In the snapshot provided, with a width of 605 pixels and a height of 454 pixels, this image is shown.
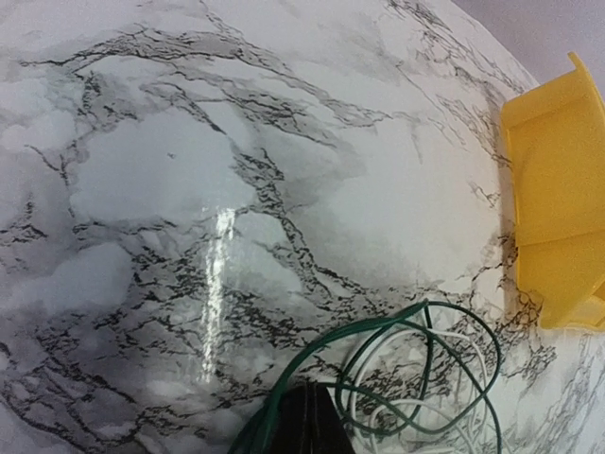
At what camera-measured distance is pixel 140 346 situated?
78mm

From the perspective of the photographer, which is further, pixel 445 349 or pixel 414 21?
pixel 414 21

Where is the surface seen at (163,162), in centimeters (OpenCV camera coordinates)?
(-4.6, -2.2, 9.1)

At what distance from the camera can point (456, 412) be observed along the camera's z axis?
5.04 inches

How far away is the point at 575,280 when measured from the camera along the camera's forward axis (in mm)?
129

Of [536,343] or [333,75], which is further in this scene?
[536,343]

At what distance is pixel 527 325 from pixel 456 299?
0.087 m

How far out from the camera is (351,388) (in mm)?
104

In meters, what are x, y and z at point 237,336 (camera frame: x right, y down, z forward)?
(-0.021, 0.031, 0.092)

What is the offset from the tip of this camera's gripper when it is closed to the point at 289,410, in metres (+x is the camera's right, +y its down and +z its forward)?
(-0.006, -0.005, -0.015)

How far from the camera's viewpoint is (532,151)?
0.176m

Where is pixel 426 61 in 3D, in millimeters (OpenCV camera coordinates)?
(75, -109, 173)

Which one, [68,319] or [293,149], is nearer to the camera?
[68,319]

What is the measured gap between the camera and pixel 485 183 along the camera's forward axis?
17.2 centimetres

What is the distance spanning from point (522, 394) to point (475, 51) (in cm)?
27.1

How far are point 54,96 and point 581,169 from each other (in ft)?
0.826

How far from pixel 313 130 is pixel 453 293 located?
0.320 feet

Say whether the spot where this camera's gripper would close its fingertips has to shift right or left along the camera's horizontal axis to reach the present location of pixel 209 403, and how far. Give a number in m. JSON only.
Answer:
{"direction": "left", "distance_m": 0.031}

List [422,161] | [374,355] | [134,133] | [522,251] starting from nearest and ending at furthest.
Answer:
[134,133], [374,355], [422,161], [522,251]

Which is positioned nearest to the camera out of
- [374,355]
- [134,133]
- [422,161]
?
[134,133]

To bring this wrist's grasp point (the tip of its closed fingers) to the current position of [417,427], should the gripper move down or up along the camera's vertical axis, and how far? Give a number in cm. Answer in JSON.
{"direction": "down", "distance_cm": 3.1}

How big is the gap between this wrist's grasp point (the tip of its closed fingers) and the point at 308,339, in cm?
2.0

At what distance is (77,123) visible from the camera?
8.0 cm

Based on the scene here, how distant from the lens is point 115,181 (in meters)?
0.084

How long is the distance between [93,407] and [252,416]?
0.049 m

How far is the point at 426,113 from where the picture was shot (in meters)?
0.158
